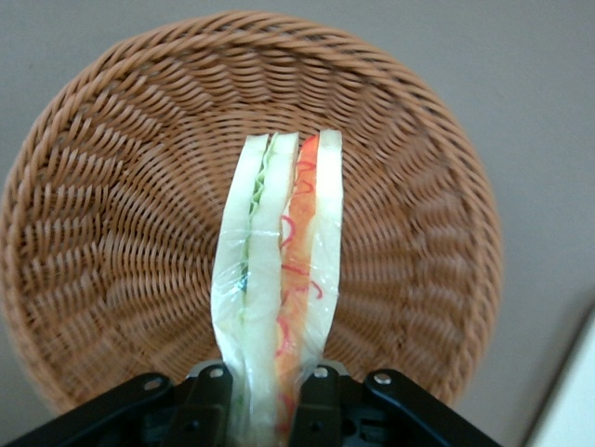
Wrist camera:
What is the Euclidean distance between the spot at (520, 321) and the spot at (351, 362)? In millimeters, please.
About 135 mm.

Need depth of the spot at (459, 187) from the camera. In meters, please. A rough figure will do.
About 0.20 m.

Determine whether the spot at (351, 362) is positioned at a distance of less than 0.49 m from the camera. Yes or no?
Yes.

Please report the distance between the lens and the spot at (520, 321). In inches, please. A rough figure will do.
About 11 in.

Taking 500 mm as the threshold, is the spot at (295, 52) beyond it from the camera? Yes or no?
No.

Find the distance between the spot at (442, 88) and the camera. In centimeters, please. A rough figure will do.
About 25 cm.

